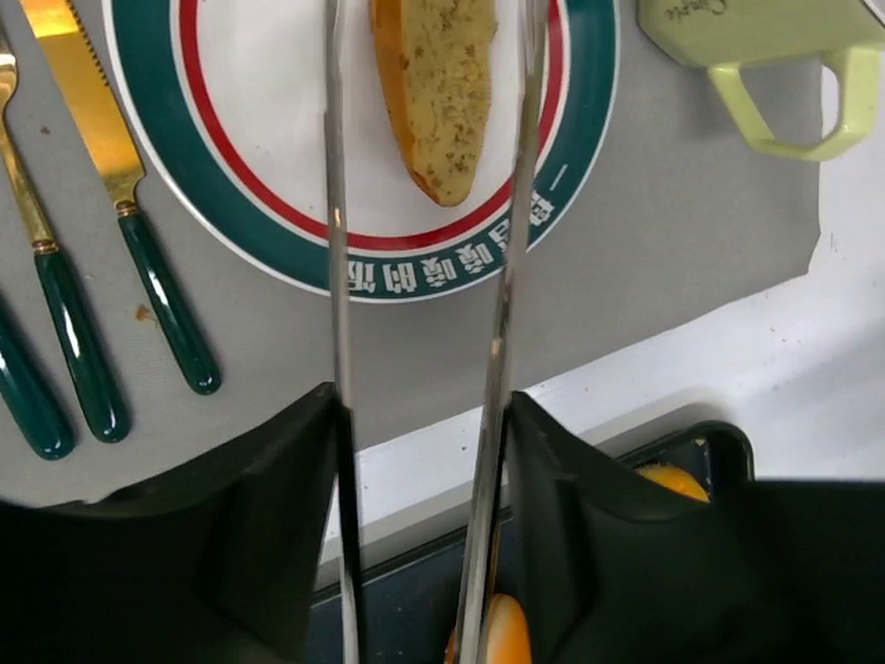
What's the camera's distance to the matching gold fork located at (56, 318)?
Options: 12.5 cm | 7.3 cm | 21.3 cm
21.3 cm
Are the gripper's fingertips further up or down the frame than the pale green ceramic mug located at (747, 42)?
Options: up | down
down
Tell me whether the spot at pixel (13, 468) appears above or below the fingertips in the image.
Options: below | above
below
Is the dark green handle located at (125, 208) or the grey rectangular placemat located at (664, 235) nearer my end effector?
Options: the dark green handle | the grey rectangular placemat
the dark green handle
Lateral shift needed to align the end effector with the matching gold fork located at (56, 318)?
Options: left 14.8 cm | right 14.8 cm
left 14.8 cm
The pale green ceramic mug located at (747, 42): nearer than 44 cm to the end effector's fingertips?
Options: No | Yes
Yes
